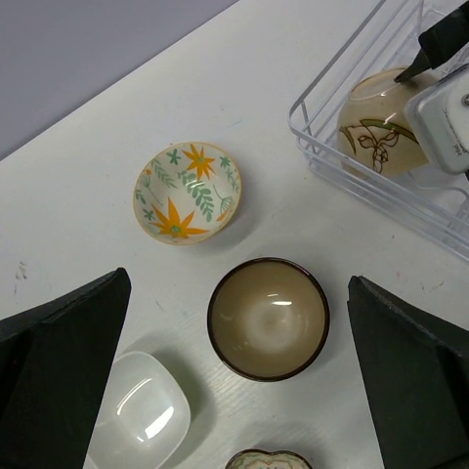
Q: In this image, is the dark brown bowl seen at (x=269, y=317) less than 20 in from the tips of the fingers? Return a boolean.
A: True
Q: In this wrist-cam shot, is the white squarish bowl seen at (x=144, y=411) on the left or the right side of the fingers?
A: left
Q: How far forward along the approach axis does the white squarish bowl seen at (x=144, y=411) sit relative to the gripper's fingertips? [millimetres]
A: 27
